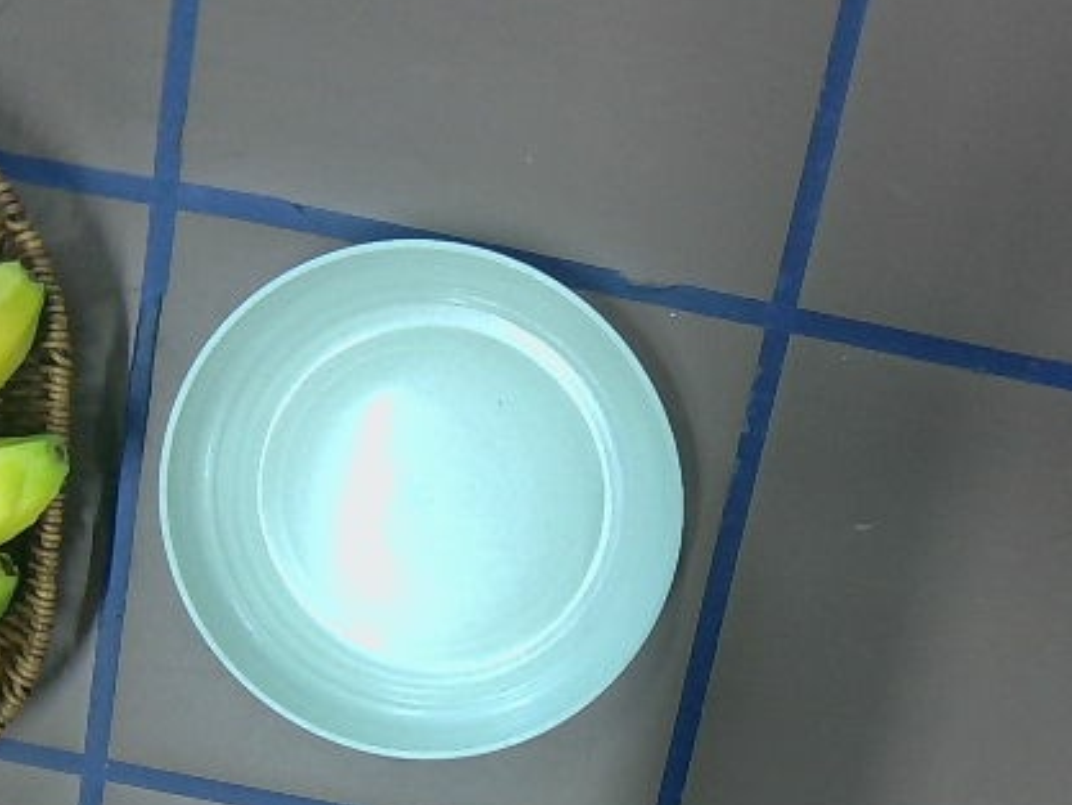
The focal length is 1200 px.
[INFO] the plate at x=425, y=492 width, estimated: 19.6 centimeters.
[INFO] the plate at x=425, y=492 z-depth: 46.8 centimeters.
